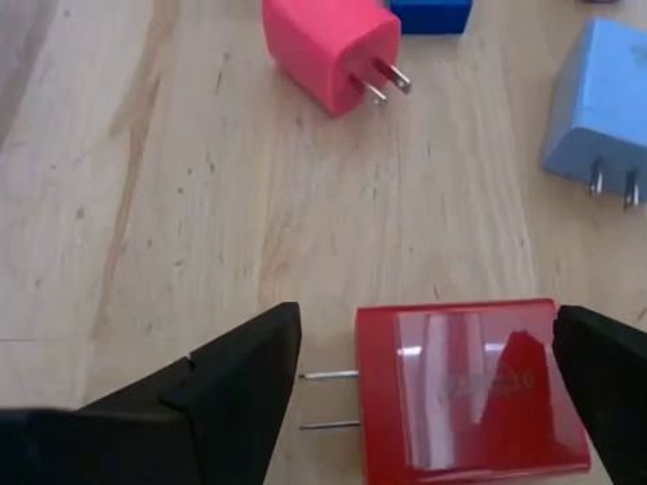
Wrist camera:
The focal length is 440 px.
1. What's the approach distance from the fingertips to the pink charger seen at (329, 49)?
I'd say 5.9 centimeters.
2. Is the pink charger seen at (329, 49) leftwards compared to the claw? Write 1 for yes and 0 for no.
1
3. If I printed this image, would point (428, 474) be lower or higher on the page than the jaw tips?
Point (428, 474) is lower in the image.
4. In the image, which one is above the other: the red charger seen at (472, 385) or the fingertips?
The fingertips appear above the red charger seen at (472, 385) in the image.
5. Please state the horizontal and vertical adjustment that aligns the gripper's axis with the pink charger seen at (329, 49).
Move 2.8 centimeters to the left and 6.5 centimeters up.
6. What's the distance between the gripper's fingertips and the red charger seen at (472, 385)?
Estimated at 2.2 centimeters.
